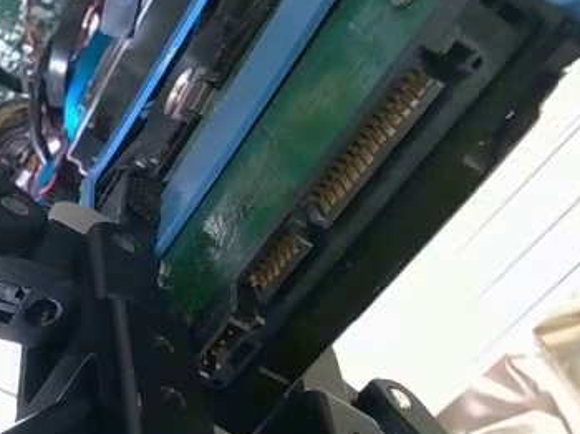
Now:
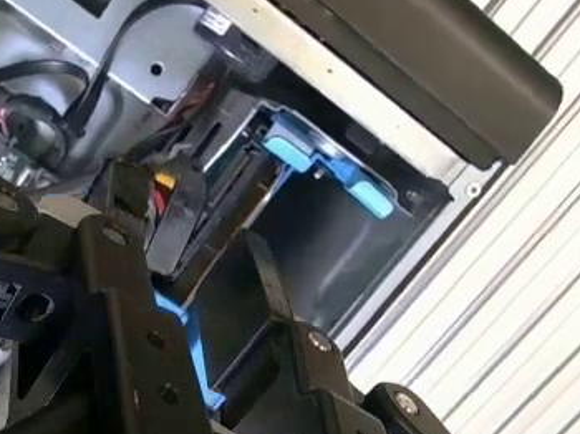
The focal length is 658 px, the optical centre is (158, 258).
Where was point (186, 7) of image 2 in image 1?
out of view
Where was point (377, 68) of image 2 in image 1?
out of view
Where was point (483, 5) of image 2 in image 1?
out of view
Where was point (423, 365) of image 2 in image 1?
hidden
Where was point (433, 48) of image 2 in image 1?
out of view
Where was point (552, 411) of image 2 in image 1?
out of view
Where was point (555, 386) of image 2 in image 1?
out of view
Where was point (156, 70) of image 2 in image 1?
out of view
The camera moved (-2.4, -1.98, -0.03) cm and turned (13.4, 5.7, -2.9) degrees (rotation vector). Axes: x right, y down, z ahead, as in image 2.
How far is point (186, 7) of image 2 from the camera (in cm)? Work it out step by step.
Match in image 1: out of view, so can't triangulate
Depth ≈ 24.5 cm
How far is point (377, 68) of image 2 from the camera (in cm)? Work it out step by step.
Match in image 1: out of view, so can't triangulate
Depth ≈ 19.1 cm
